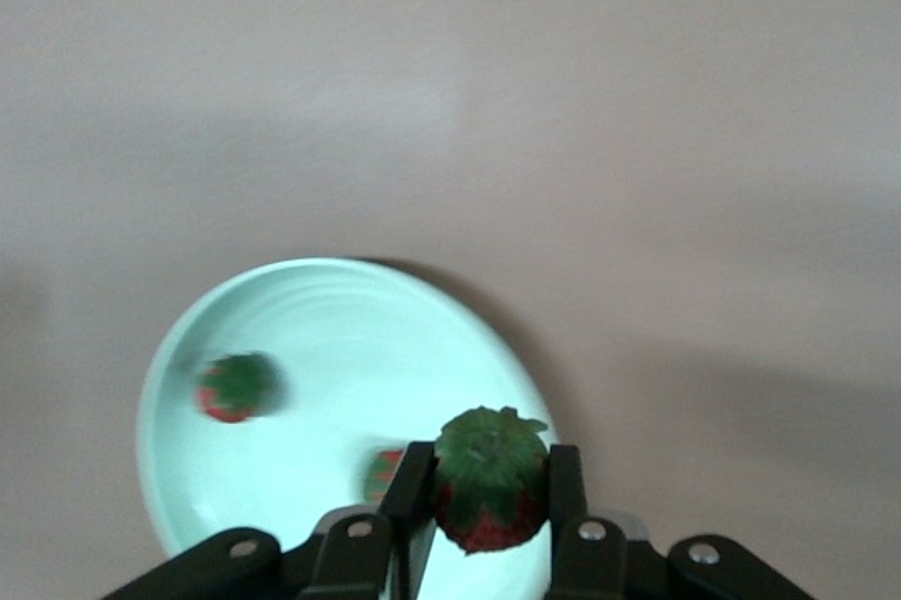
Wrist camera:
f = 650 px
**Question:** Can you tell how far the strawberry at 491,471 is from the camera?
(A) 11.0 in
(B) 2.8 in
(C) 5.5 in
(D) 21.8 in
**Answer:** (C) 5.5 in

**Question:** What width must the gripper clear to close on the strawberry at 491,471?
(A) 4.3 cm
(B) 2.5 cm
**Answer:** (B) 2.5 cm

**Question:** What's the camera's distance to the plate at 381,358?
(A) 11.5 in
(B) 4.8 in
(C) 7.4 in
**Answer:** (A) 11.5 in

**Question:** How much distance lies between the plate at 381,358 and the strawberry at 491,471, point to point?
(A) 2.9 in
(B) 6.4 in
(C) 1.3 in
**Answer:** (B) 6.4 in

